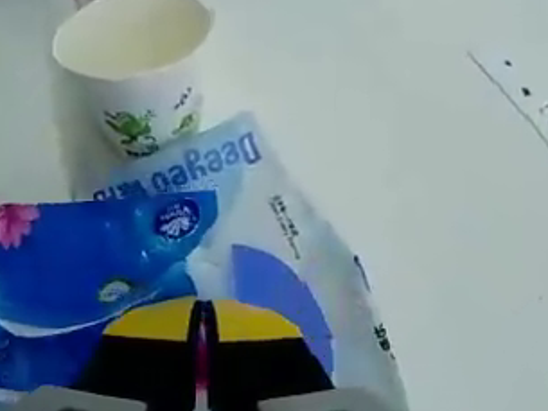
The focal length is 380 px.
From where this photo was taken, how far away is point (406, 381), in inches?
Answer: about 6.6 inches
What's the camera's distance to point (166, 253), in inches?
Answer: about 6.2 inches
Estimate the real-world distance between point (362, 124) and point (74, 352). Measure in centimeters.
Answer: about 20.3 centimeters
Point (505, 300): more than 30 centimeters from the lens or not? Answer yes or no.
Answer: no
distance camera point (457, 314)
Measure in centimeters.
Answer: about 18.4 centimeters
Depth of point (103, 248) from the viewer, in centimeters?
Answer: about 15.4 centimeters
